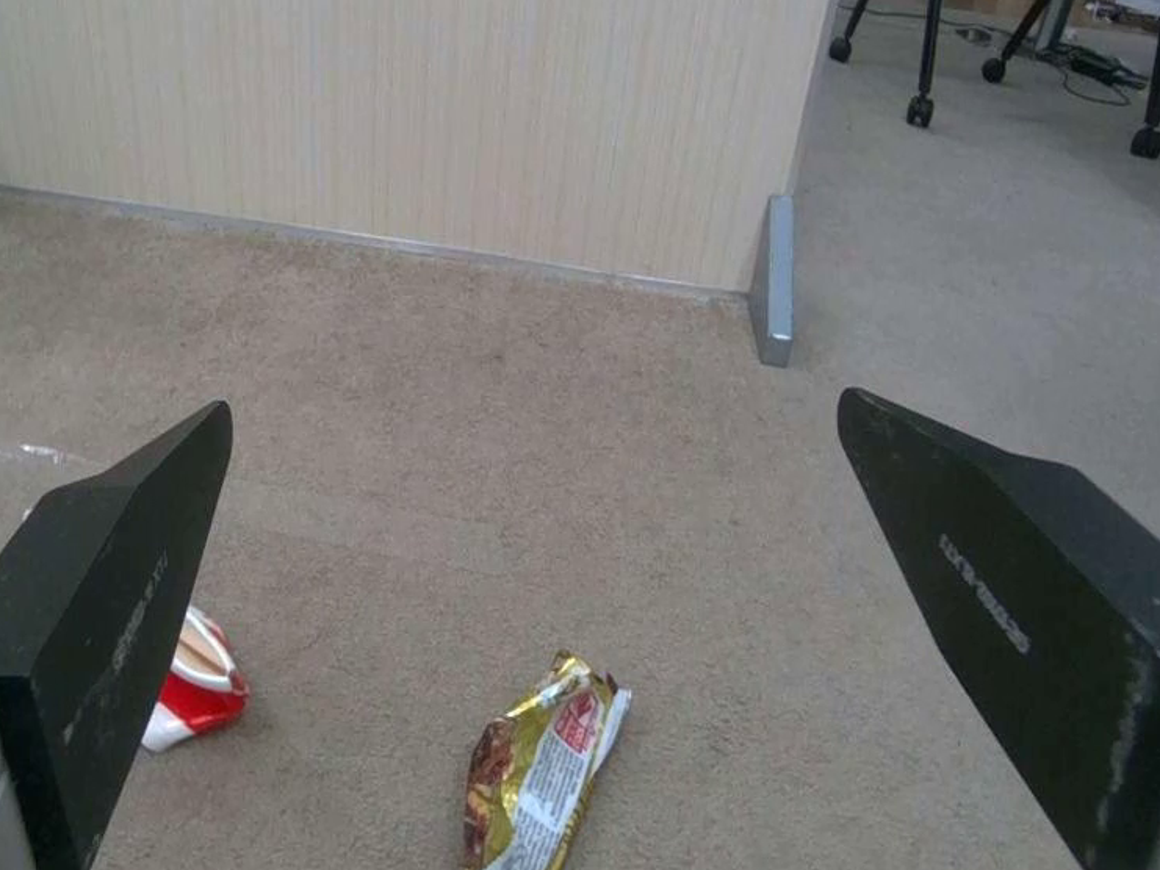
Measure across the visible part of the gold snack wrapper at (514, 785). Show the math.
Physical size: about 7.3 cm
Endpoints: (470, 767), (582, 813)
Size in pixels = sqrt((582 - 470)^2 + (813 - 767)^2) = 121 px
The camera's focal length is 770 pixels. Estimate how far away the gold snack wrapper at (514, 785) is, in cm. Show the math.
Distance from the camera = focal length * physical size / size in pixels = 770 * 7.3 / 121 = 46.5 cm
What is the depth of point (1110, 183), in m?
1.556
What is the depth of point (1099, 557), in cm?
8.5
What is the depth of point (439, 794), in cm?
48.4
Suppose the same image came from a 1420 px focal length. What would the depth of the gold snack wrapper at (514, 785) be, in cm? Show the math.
Distance from the camera = focal length * physical size / size in pixels = 1420 * 7.3 / 121 = 85.7 cm
